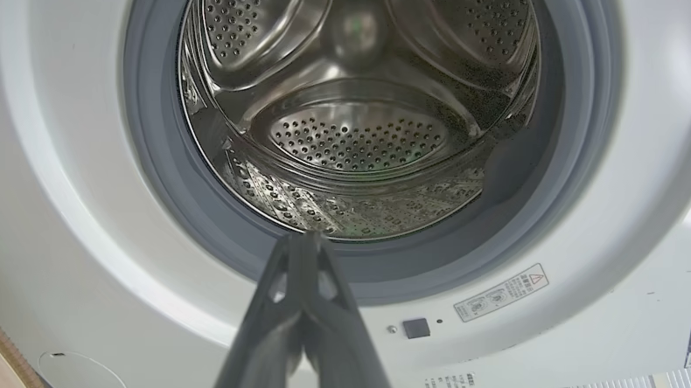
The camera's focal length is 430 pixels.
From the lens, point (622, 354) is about 0.395 m away.
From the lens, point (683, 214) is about 0.323 m away.
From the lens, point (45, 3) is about 0.288 m away.
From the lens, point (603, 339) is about 0.386 m away.
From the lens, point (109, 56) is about 0.307 m away.
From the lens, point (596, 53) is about 0.291 m away.
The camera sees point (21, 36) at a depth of 0.295 m.
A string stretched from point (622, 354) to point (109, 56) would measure 0.493 m.
